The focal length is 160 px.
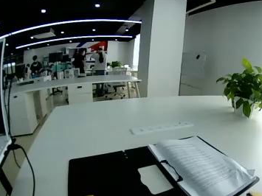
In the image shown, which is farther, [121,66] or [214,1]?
[121,66]

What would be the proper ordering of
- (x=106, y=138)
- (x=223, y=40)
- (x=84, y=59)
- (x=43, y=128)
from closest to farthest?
(x=106, y=138) < (x=43, y=128) < (x=223, y=40) < (x=84, y=59)

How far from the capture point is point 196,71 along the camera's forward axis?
10.954ft

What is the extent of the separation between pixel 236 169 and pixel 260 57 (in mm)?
2597

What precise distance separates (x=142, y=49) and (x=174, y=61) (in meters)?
0.721

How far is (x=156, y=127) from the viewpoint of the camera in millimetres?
682

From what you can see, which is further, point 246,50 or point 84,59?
point 84,59

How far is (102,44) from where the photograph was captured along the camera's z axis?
23.068 feet

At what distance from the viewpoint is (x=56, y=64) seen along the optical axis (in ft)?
16.989

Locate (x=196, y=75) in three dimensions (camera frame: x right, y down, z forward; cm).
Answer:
(147.5, -55.8, 334.0)

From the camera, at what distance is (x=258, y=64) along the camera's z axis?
1950 mm

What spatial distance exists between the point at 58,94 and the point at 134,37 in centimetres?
411.4

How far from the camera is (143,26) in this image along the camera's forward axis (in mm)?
3180

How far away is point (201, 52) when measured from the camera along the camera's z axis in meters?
3.190

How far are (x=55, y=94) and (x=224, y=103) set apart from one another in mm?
5524

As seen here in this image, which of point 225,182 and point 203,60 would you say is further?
point 203,60

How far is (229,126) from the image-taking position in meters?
0.663

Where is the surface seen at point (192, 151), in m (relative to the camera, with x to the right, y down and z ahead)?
(0.198, 0.172, 0.452)

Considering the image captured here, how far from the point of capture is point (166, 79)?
10.247ft

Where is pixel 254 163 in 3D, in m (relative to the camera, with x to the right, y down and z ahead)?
(0.395, 0.204, 0.354)

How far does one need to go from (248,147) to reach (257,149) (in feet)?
0.132

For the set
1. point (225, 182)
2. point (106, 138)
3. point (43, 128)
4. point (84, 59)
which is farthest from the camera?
point (84, 59)

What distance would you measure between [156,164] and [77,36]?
23.854 ft
